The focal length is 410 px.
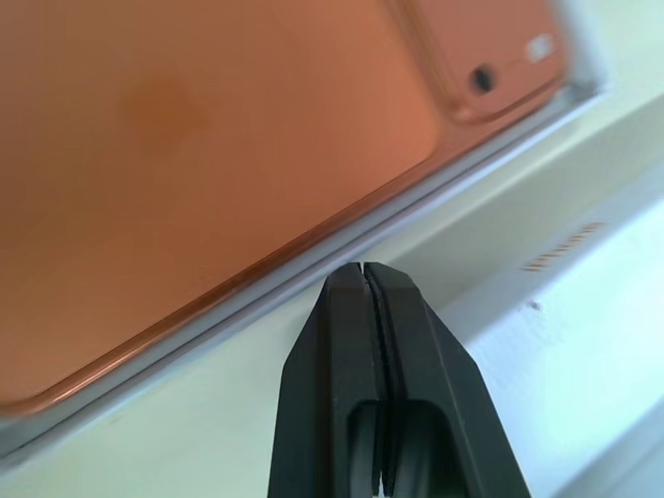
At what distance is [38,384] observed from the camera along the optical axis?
8.9 centimetres

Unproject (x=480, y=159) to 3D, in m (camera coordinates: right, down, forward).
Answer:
(0.043, -0.025, 0.113)

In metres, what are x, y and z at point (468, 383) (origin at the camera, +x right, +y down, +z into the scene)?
(0.021, 0.020, 0.062)

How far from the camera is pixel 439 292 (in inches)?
4.54

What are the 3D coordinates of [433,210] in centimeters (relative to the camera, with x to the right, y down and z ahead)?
(2.9, -1.1, 11.1)

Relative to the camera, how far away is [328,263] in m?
0.100

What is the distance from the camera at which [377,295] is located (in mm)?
76

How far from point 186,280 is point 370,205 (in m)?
0.047

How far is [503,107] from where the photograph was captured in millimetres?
112

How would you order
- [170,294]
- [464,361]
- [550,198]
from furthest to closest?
[550,198], [170,294], [464,361]

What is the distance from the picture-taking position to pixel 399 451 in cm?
6.1

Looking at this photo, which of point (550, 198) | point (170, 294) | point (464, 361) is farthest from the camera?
point (550, 198)

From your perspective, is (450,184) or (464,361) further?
(450,184)

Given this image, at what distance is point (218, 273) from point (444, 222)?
6.3 centimetres

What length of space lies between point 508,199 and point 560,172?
0.82 inches

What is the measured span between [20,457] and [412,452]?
8.8 cm

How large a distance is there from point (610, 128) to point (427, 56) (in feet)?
0.248

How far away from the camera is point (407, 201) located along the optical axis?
0.107 m

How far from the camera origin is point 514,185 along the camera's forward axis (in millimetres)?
122

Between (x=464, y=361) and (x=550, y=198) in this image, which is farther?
(x=550, y=198)

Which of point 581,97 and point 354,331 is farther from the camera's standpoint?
point 581,97

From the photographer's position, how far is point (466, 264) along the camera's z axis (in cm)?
12.0

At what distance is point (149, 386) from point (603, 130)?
0.154 m
